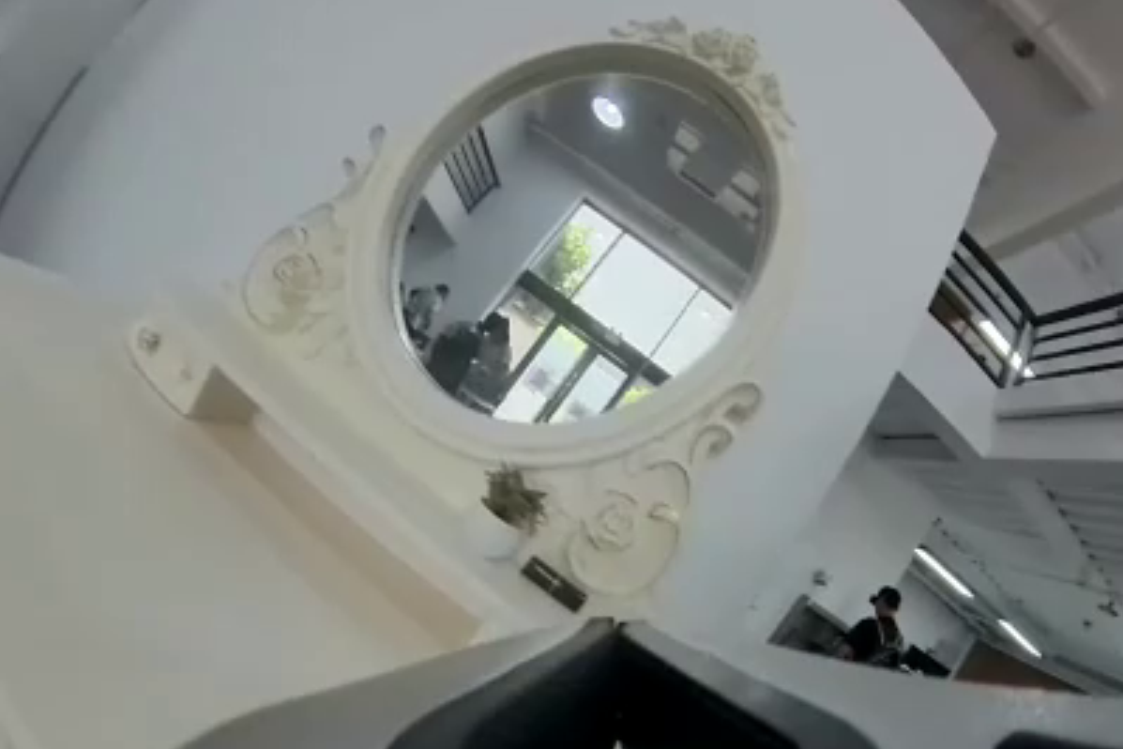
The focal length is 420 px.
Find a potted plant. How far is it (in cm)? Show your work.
Location: (510, 513)
Endpoints: (473, 544), (525, 484)
Size in pixels = √((525 - 473)² + (544 - 484)²) = 79 px
True size ≈ 7.6 cm
Distance from the camera = focal length × true size / size in pixels = 420 × 7.6 / 79 = 40.4 cm
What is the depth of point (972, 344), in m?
2.542
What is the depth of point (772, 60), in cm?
51.3
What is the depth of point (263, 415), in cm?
45.1
